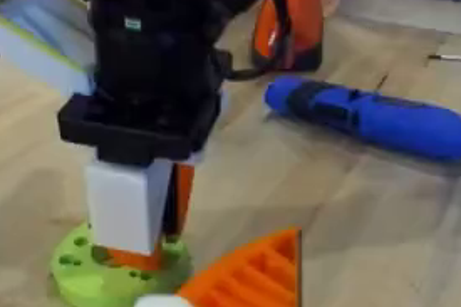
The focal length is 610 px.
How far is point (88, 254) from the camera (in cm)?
40.5
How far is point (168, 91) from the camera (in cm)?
29.6
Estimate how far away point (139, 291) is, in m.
0.381
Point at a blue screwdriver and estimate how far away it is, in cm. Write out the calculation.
Position in the image: (423, 130)
Endpoints: (377, 144), (388, 98)
Span in pixels = √((388 - 377)² + (144 - 98)²) = 47 px
True span ≈ 4.1 cm
Distance from the camera = focal length · true span / span in pixels = 610 · 4.1 / 47 = 53.2 cm
